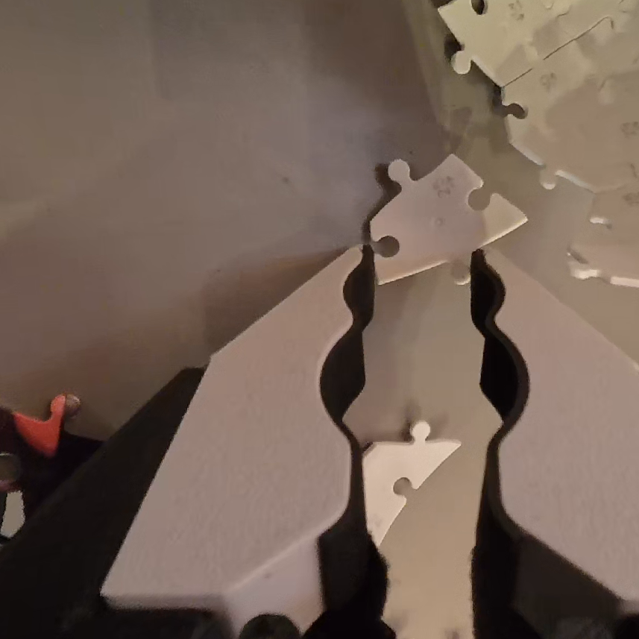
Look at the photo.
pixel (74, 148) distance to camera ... 131 millimeters
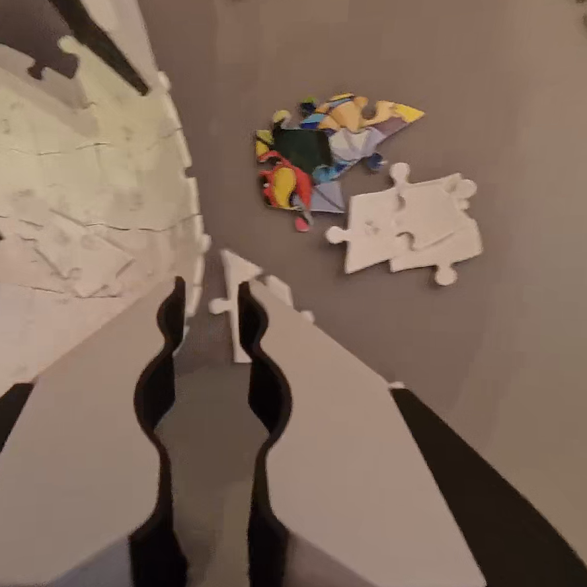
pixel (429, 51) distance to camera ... 189 millimeters
